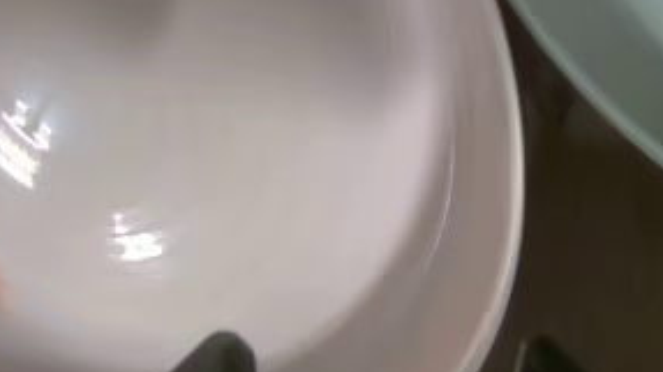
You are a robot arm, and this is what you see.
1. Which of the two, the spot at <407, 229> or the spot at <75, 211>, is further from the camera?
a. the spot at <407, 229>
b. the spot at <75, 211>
b
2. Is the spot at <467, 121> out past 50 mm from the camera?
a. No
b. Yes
b
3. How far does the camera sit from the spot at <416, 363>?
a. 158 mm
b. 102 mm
a
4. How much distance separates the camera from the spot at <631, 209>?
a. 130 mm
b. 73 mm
a
